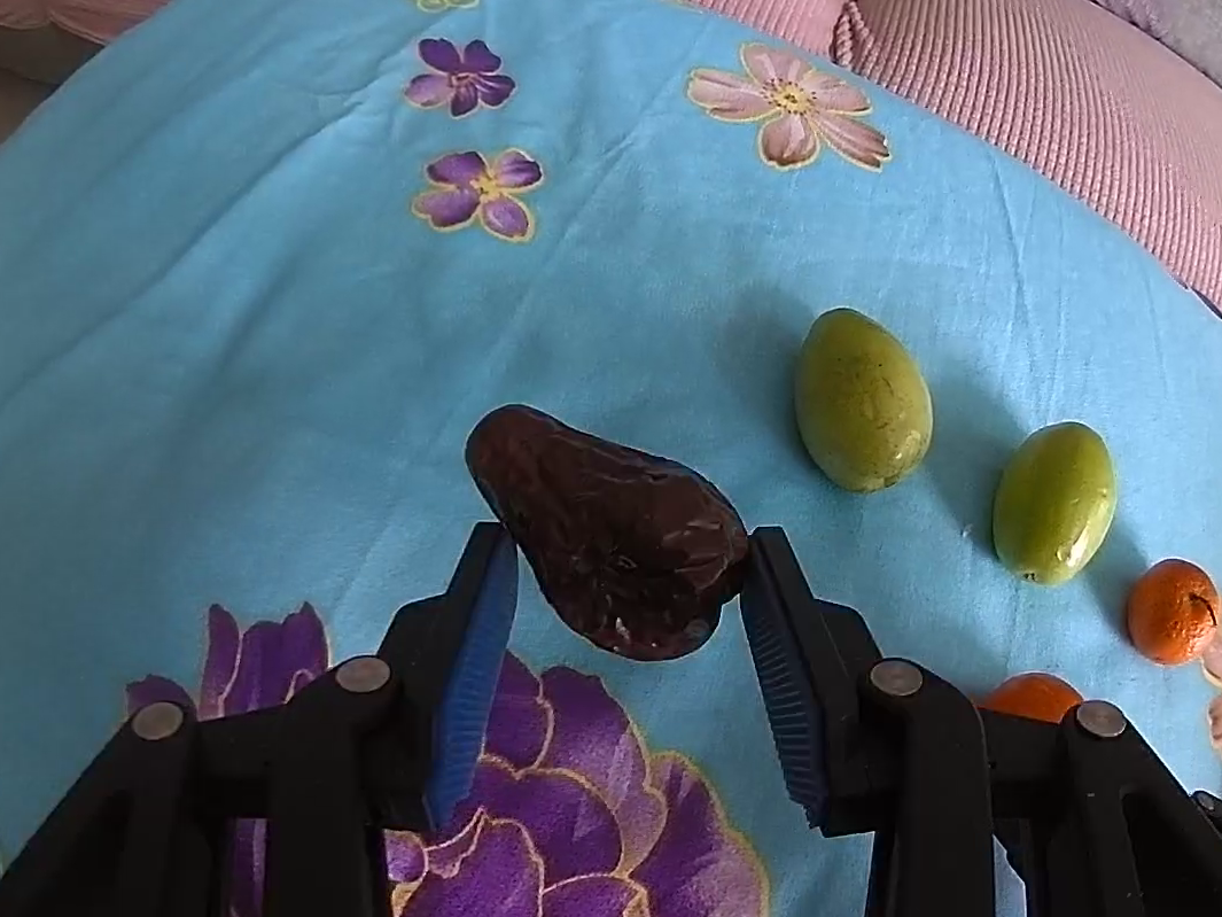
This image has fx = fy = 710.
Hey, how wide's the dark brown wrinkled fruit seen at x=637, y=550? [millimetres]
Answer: Approx. 32 mm
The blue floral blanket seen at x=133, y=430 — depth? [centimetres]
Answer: Approx. 15.0 cm
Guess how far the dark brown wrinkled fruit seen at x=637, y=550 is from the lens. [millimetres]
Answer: Approx. 107 mm
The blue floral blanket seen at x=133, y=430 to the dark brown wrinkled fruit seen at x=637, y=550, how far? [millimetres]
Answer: Approx. 136 mm
